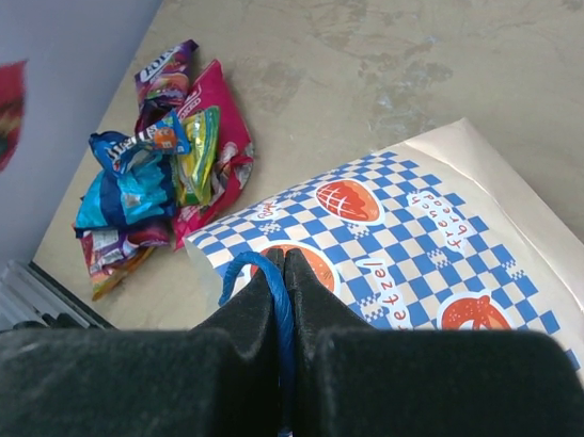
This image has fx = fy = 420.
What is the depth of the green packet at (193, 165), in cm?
58.4
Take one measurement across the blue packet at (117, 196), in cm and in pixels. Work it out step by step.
Physical size ≈ 14.5 cm
Edges: (80, 206), (172, 182)
Size in the image = √((172 − 80)² + (206 − 182)²) = 95 px
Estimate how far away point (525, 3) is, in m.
0.510
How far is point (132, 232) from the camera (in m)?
0.618
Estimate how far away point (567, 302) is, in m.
0.260
